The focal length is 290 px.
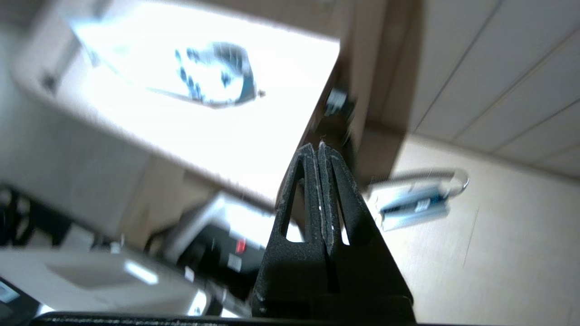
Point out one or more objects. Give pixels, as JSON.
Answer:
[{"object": "printed bag", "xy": [213, 74]}]

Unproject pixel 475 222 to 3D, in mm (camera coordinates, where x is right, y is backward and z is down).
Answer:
(587, -935, 189)

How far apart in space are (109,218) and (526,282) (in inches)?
59.32

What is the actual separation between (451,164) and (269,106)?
0.812m

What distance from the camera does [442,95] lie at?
0.679 metres

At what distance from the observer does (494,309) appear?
35.19 inches

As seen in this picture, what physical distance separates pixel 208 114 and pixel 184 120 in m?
0.034

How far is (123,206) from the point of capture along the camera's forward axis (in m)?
1.209

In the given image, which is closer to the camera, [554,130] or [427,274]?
[554,130]

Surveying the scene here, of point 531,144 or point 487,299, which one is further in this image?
point 487,299

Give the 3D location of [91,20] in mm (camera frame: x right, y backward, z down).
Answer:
(-331, -476, -236)

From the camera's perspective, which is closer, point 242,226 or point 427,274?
point 242,226

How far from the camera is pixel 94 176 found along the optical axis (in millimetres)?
1260

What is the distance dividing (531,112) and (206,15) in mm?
684

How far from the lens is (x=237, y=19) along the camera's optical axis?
1.366 ft

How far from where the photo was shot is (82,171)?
50.16 inches

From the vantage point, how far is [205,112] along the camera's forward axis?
0.391 metres

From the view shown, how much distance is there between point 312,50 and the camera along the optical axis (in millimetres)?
383
